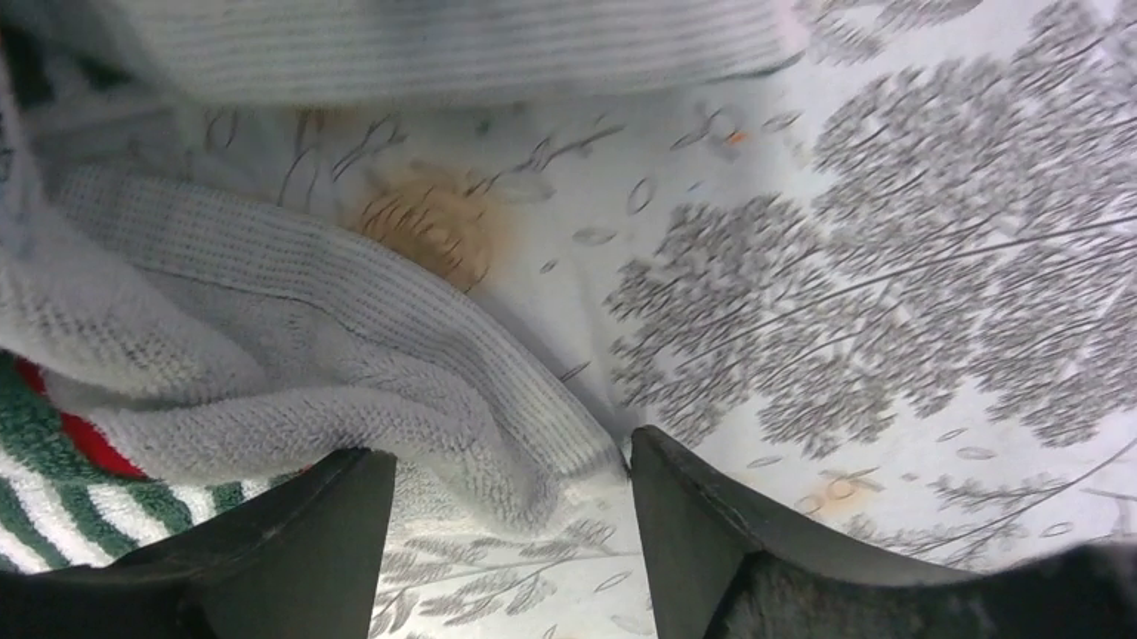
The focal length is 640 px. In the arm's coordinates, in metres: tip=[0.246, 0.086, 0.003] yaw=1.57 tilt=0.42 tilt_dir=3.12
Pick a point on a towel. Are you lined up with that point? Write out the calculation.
Towel: pixel (155, 339)
Spot straight below the gripper: (512, 437)
Offset right in the picture ≈ -0.064 m
Offset up in the picture ≈ 0.035 m
Picture right, in the arm's axes = (cos(yaw), sin(yaw)) = (cos(1.57), sin(1.57)) = (0.001, 1.000)
Picture up, in the arm's axes = (-sin(yaw), cos(yaw)) = (-1.000, 0.001)
Move = offset right × picture right + offset up × picture up = -0.064 × (0.001, 1.000) + 0.035 × (-1.000, 0.001) = (-0.035, -0.064) m
Goal = tip + move = (0.246, 0.086) + (-0.035, -0.064) = (0.211, 0.022) m
Distance to move = √((-0.035)² + (-0.064)²) = 0.073 m
Lined up (within 0.02 m)? 0.073 ≥ 0.02, so no
